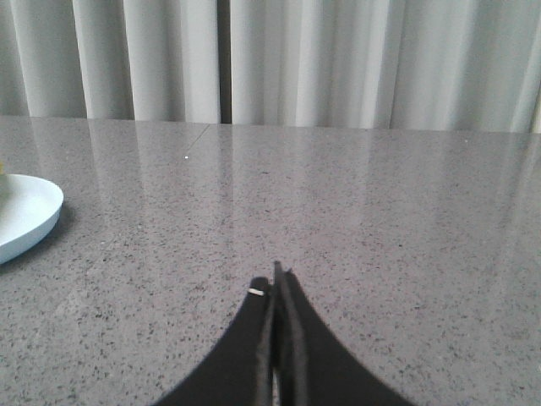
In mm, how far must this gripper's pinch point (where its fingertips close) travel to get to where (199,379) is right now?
50

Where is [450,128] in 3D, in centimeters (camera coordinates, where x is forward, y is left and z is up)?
(72.7, -31.8, 11.1)

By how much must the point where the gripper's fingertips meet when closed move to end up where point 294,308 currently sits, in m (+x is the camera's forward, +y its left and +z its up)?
(-0.024, -0.003, 0.006)

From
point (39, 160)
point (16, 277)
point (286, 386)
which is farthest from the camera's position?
point (39, 160)

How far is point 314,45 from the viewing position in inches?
26.46

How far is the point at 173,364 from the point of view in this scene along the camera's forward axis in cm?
22.2

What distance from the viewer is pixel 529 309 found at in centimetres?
27.1

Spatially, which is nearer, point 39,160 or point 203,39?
point 39,160

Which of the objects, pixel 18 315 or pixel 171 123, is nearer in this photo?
pixel 18 315

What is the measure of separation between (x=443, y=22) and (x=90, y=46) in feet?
1.904

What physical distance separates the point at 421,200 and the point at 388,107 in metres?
0.332

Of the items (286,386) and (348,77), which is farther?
(348,77)

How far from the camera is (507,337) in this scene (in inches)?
9.67

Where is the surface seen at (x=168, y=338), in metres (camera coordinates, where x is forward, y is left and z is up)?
(0.240, 0.057, -0.083)

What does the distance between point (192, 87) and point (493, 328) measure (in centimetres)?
61.4

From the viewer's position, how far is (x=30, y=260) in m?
0.314

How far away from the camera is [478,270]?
0.312 metres

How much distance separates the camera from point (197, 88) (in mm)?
734

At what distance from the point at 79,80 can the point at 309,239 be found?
604 millimetres

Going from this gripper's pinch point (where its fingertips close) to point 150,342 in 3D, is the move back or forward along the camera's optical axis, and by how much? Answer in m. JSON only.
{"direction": "forward", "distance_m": 0.120}

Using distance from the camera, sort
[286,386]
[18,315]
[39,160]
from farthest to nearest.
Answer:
[39,160] > [18,315] > [286,386]

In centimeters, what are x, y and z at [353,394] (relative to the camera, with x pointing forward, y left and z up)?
(6.3, -1.3, -3.0)

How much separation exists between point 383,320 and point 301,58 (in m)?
0.525

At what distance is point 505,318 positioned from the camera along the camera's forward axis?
0.262m

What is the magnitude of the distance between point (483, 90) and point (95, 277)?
69.1 centimetres

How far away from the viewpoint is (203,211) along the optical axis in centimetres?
39.9

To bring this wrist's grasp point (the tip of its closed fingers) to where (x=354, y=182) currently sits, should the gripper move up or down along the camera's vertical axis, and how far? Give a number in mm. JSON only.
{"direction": "up", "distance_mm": 45}
